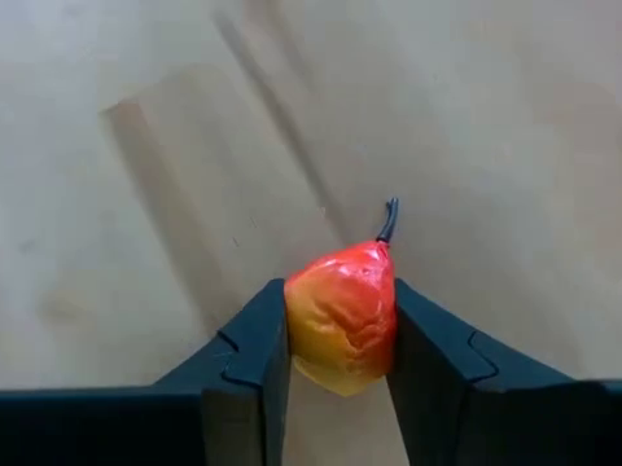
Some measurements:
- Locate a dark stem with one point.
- (388, 225)
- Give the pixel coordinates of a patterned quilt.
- I don't see any patterned quilt in this image.
